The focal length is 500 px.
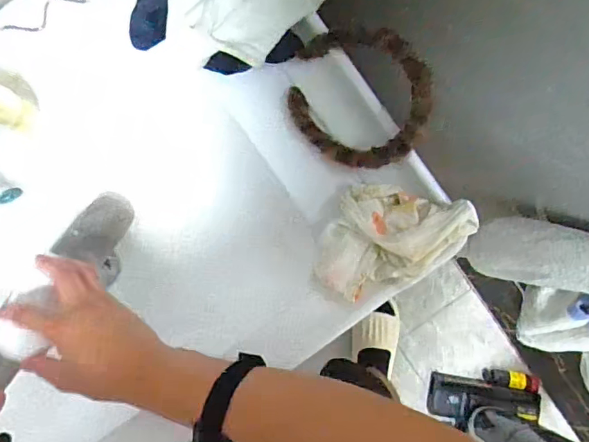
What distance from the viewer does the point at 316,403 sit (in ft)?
1.278

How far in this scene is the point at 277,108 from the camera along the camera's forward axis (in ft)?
1.843

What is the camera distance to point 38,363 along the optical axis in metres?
0.493

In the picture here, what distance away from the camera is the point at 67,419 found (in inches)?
22.89

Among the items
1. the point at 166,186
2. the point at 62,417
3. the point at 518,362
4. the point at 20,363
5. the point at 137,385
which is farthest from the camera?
the point at 518,362

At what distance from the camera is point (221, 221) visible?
0.637 metres

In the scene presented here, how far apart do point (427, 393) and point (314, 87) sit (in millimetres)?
1007

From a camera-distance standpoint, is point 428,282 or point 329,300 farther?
point 428,282

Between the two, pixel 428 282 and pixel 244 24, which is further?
pixel 428 282

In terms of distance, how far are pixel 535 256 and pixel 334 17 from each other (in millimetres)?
396

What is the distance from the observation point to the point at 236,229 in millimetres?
623

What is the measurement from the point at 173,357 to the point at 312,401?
0.143 m

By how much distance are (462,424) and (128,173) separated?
3.392ft

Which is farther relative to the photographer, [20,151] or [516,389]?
[516,389]

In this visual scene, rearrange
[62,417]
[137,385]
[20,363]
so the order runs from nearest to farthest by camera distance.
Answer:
[137,385], [20,363], [62,417]

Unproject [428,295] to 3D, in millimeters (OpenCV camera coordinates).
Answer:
(355, 196, 1316)

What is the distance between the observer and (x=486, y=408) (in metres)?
1.240

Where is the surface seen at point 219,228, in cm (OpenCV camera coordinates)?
(-9.6, 0.9, 64.0)

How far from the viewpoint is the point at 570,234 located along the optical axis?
58.1 cm

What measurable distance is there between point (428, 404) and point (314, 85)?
1017 millimetres

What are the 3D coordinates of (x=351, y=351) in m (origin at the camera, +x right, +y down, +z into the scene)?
(0.144, 0.328, 1.251)

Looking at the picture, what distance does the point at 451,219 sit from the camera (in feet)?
1.632

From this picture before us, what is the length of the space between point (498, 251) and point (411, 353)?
2.251 ft
